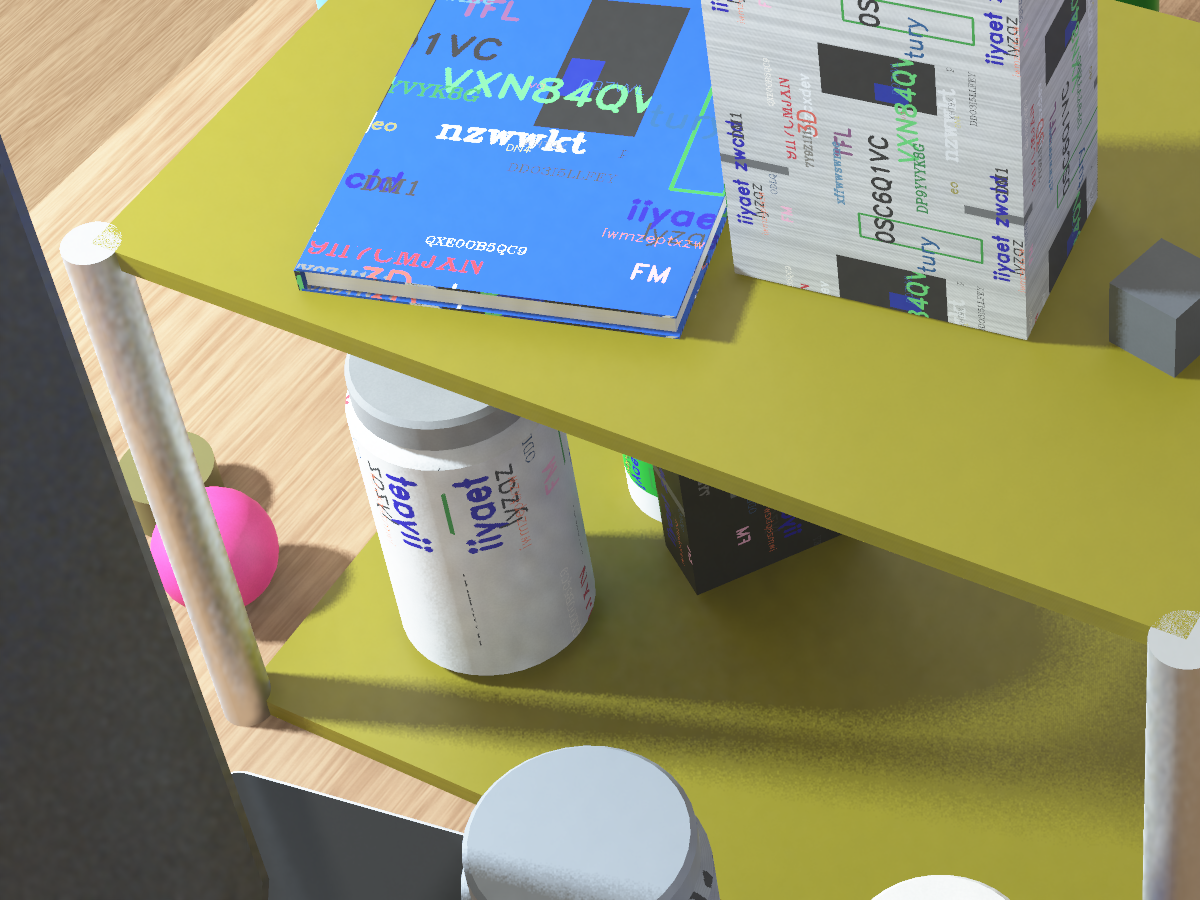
1. need distance the block located at (1158,308) to the jar located at (471,522)
I need it in centimetres. Tell me briefly.
About 30.0cm, straight-line.
2. Quick sanity check: the block located at (1158,308) more than 160cm out from the camera? Return a boolean.
false
3. camera to pixel (654,751) distance pls
I need it in centimetres. Tell me briefly.
Depth: 108.2cm.
4. distance from camera to the jar located at (471,522) (centimetres)? Tell me briefly.
104.5cm.
5. Please determine how far apart pixel (1135,878) and pixel (1063,836) are. I need it in centimetres. Tell me briefly.
Straight line: 3.0cm.
6. What's the camera depth reading for pixel (404,459) (centimetres)? Tell me briefly.
Its depth is about 102.8cm.
7. How far does the camera sit from pixel (1135,878) (centimetres)? Tell me briefly.
Roughly 101.8cm from the viewpoint.
